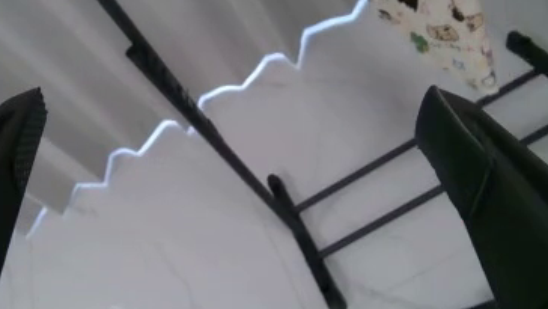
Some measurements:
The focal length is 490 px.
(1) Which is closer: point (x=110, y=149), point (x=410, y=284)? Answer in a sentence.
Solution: Weighing point (x=110, y=149) against point (x=410, y=284) for camera distance, the nearer is point (x=410, y=284).
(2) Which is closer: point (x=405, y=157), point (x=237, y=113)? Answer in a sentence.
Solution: Weighing point (x=405, y=157) against point (x=237, y=113) for camera distance, the nearer is point (x=405, y=157).
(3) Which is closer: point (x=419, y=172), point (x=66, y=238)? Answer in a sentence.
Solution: Weighing point (x=419, y=172) against point (x=66, y=238) for camera distance, the nearer is point (x=419, y=172).
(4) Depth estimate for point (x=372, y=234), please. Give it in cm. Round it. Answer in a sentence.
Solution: Measured from the camera, point (x=372, y=234) is 120 cm away.
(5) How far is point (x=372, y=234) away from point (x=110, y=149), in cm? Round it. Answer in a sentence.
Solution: Measured in 3D, the distance from point (x=372, y=234) to point (x=110, y=149) is 87 cm.
